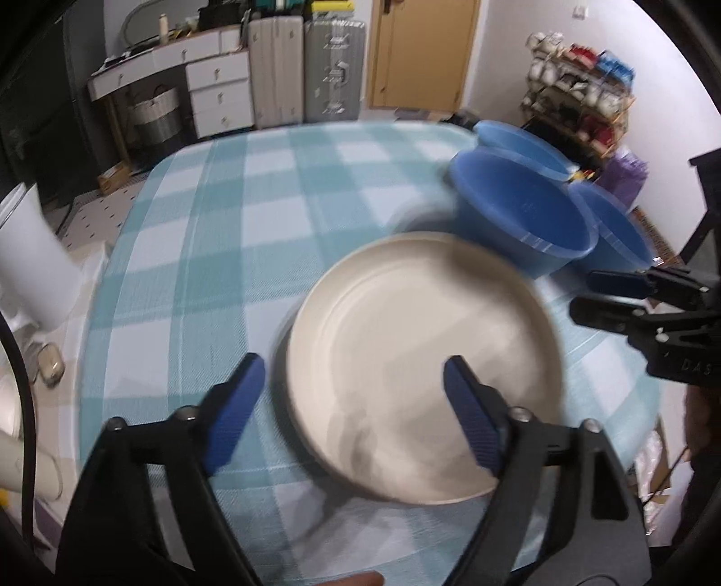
[request] Which is farther out, the point at (327,212) or the point at (299,294)?
[reply] point at (327,212)
[request] Which is farther out, the point at (317,168) or the point at (456,329)?
[reply] point at (317,168)
[request] Which is farther out, the point at (446,432) or the point at (416,212)?
[reply] point at (416,212)
[request] Camera distance of the point at (531,296) in centimetres? Digits only.
[reply] 22.6
[request] Let me check the distance from the point at (446,432) to the point at (327,212). Report lengths in centimetres. Digits only.
[reply] 29.8
[request] Not the pixel distance, the real one: how far is the point at (299,294) from the point at (317,168) in centimetres? Digits only.
[reply] 26.2
[request] Find the real distance, not the image one, between the point at (416,212) and the point at (456,329). Report lengths in centimetres. Digits only.
[reply] 19.1
